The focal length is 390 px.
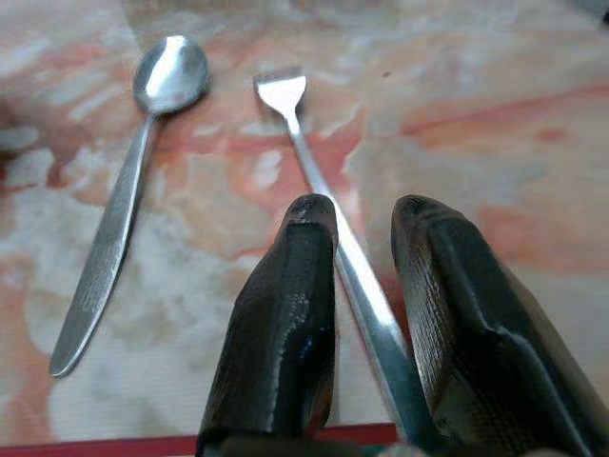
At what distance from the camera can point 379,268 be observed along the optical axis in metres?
0.113

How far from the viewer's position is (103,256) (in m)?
0.125

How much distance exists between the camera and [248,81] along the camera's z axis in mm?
207

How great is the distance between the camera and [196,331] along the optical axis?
0.344 ft

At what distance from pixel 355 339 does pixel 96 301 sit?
77 mm

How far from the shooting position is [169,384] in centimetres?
9.6

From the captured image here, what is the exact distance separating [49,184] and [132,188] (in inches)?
1.79

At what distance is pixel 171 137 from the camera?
0.577 ft

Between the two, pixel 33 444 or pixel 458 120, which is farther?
pixel 458 120

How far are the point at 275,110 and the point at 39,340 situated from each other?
0.127 meters

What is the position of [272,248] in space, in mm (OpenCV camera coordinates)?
(-7, 6, 90)

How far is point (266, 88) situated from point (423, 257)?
0.137 metres

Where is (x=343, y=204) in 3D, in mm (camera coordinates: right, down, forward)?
(14, -6, 137)

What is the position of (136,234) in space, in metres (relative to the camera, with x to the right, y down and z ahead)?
(-0.059, 0.004, 0.134)

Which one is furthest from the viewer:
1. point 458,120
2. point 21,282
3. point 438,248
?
point 458,120

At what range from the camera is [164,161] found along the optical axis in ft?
0.536

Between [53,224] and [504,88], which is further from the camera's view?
[504,88]

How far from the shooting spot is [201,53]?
0.200 meters

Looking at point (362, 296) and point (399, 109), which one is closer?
point (362, 296)

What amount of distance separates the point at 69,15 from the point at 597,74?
410mm

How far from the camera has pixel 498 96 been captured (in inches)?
6.84

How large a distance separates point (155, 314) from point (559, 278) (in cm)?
11.2

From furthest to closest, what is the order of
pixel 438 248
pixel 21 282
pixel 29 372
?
pixel 21 282 > pixel 29 372 > pixel 438 248
